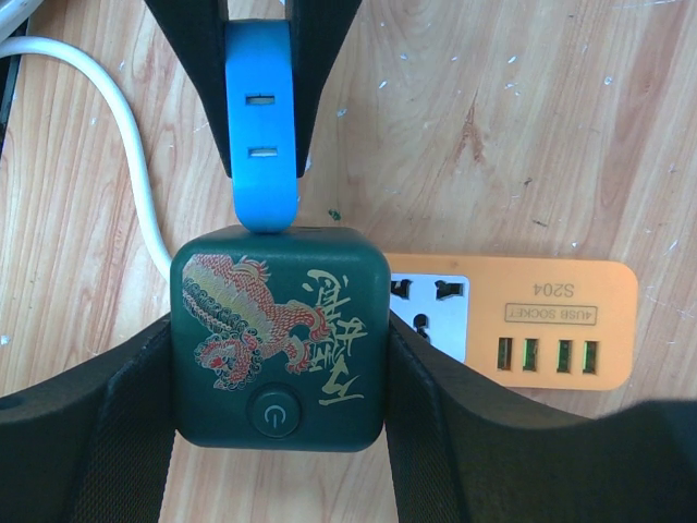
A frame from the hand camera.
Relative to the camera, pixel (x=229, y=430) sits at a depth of 12.0 cm.
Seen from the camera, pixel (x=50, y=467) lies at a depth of 6.3 cm.
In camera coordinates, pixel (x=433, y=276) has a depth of 18.1 cm.
